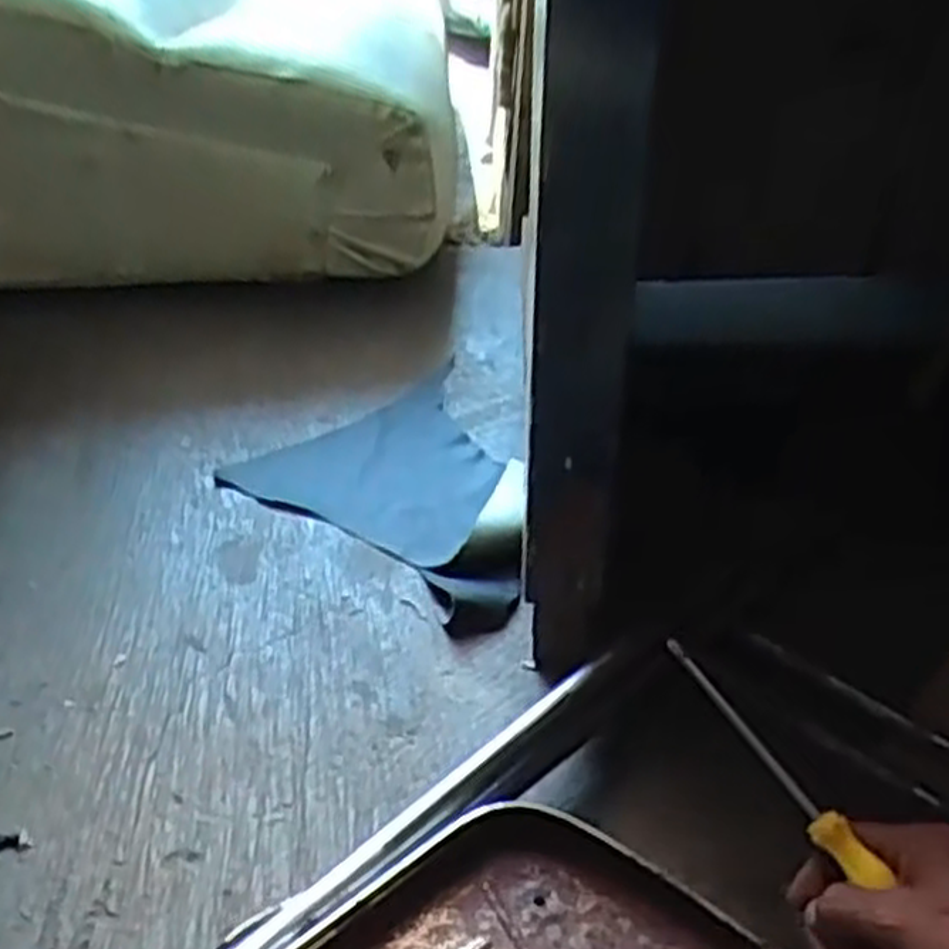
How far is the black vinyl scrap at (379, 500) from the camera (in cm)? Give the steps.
Edges: (234, 462), (495, 631)
Physical span ≈ 24.9 cm
Span in pixels = √((495 - 234)² + (631 - 462)²) = 311 px
Focal length ≈ 1100 px
Depth = focal length · physical span / span in pixels = 1100 · 24.9 / 311 = 88.1 cm
